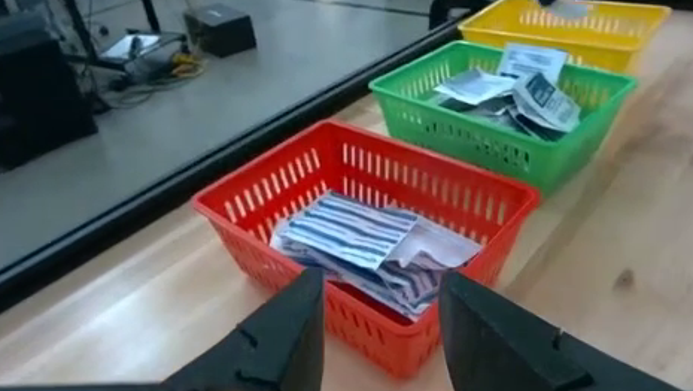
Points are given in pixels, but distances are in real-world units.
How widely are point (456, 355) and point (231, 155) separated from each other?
317 millimetres

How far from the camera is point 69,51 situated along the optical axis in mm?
2904

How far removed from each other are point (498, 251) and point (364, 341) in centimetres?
7.8

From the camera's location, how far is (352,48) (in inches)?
117.26

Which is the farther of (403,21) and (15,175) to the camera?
(403,21)

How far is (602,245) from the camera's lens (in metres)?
0.289

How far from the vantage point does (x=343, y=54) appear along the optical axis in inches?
115.00

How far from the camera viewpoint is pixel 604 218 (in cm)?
30.7

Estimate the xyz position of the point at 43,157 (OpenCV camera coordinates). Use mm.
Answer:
(-1461, -183, 2300)

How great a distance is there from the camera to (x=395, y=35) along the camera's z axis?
10.186 ft

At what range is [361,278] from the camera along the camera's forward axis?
0.245 metres

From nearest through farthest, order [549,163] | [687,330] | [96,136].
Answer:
[687,330] < [549,163] < [96,136]

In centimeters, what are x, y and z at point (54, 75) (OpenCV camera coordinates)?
(-135.1, -55.4, 221.0)

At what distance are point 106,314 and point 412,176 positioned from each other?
199 mm

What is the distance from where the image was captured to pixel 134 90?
2833mm

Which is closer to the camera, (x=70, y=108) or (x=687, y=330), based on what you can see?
(x=687, y=330)

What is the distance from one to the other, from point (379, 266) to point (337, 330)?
0.038 meters

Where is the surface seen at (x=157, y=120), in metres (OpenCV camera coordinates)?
(-0.968, -0.384, 2.460)

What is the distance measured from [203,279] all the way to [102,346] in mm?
66

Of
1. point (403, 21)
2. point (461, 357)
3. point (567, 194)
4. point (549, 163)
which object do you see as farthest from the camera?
point (403, 21)

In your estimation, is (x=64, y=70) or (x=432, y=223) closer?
(x=432, y=223)

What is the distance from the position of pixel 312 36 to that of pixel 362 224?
317.4 centimetres

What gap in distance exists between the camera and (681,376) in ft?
0.709
